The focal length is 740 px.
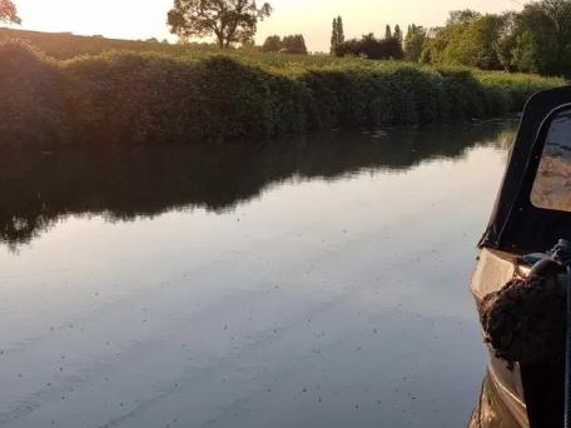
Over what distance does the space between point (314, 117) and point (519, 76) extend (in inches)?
1098

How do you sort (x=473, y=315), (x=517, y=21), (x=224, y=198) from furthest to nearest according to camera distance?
(x=517, y=21), (x=224, y=198), (x=473, y=315)

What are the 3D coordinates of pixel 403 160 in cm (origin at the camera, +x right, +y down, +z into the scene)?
(334, -151, 2058)

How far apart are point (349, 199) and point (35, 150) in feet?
28.5

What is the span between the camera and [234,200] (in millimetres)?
13703

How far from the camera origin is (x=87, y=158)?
1831 cm

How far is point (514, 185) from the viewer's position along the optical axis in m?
5.04

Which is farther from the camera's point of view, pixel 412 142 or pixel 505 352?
pixel 412 142

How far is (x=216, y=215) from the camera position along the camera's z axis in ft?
40.4

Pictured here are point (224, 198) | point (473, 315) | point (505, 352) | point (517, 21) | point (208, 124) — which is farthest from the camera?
point (517, 21)

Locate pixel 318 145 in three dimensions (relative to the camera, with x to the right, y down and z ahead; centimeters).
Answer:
(108, -218, 2339)

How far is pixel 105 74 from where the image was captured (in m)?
21.1

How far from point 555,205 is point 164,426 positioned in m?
3.14

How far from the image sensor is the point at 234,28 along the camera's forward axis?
7293cm

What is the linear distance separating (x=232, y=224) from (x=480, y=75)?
37583 millimetres

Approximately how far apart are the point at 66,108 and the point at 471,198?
1121 centimetres

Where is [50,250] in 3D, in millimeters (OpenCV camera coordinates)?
(-2995, 460, 9906)

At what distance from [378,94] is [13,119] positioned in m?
16.6

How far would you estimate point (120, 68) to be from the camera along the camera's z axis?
844 inches

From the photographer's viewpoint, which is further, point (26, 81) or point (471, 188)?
point (26, 81)

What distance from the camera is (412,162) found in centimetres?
2037

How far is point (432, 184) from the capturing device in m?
16.4

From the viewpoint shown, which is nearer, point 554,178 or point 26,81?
point 554,178
